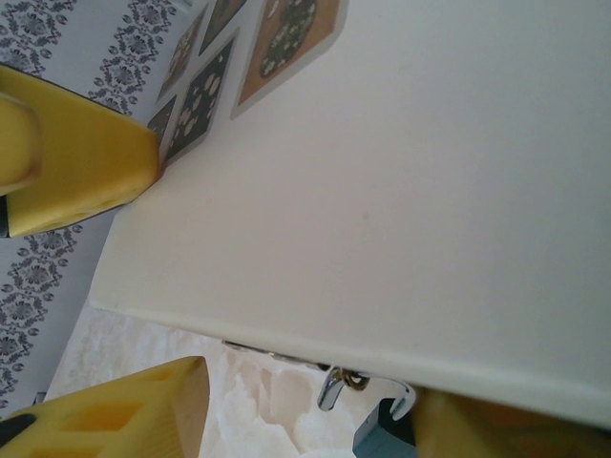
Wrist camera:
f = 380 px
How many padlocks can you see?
Just one
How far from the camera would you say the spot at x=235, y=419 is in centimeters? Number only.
18.8
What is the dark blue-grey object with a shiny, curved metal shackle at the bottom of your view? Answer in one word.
Padlock
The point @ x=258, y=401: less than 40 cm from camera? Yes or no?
Yes
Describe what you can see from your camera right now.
A large, smooth off-white surface fills most of the view, with several dark and brown pictures near its upper left. Yellow gripper parts show at the left and along the bottom, and a metal shackle hangs by a latch at the surface's lower edge. Behind it are a pale marbled surface and a grey-and-white cloth or paper with dark floral patterns.
